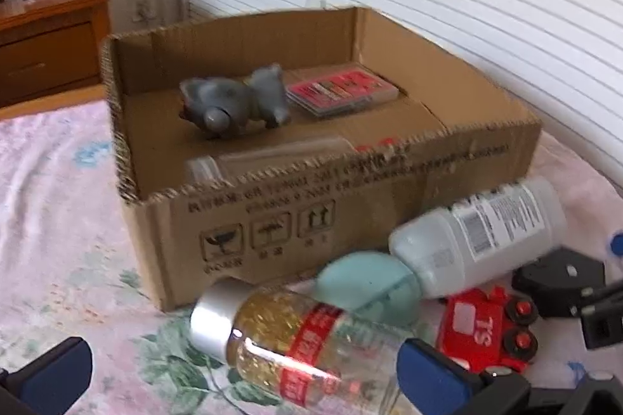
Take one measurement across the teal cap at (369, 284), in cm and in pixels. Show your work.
Physical span ~ 5.6 cm
Opposite edges: (322, 269), (422, 301)
Span in pixels = sqrt((422 - 322)**2 + (301 - 269)**2) = 105 px
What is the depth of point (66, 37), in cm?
101.9
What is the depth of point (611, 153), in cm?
43.0
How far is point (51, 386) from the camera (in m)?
0.110
